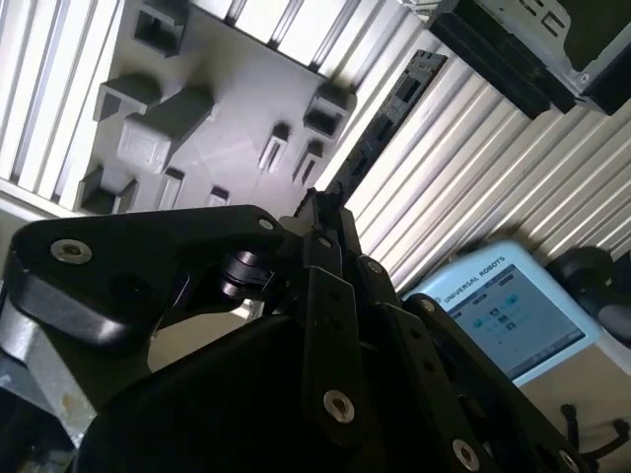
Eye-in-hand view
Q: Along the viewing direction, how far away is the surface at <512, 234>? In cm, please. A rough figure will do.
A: 44cm
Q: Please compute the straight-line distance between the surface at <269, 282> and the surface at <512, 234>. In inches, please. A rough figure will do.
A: 16in
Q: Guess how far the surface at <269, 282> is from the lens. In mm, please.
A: 110mm
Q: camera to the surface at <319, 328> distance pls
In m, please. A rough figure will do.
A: 0.08m
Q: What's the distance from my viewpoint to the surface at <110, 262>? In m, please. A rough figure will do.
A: 0.07m
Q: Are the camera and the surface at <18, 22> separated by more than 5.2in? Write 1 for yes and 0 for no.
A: 1
